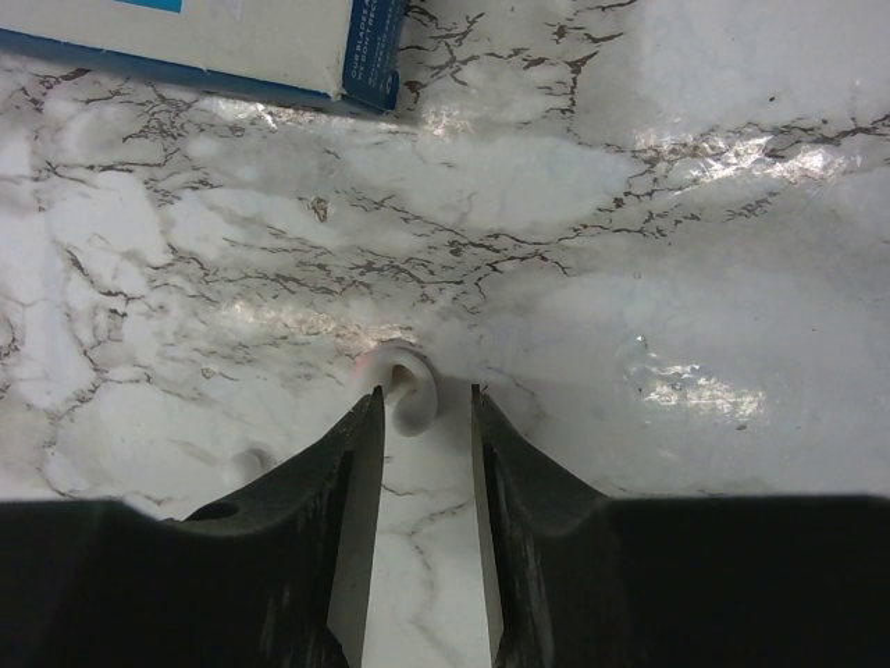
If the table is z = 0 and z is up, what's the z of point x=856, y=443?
0.0 centimetres
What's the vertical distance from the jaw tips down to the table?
1.8 centimetres
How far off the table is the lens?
15.1 centimetres
